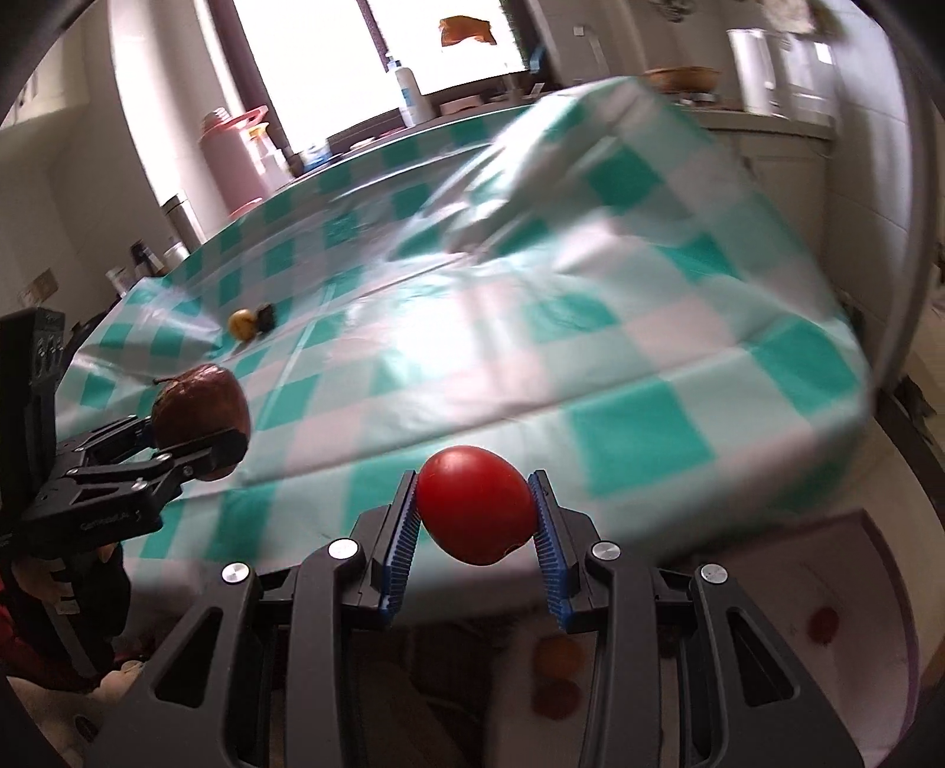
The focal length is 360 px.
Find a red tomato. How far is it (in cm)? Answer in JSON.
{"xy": [477, 510], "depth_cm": 9.7}
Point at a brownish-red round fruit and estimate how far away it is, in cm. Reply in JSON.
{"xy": [205, 401], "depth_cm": 14.7}
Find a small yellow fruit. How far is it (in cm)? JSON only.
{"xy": [241, 324], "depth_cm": 42.5}
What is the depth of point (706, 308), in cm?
18.5
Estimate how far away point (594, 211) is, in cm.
28.0
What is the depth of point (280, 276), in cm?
47.6
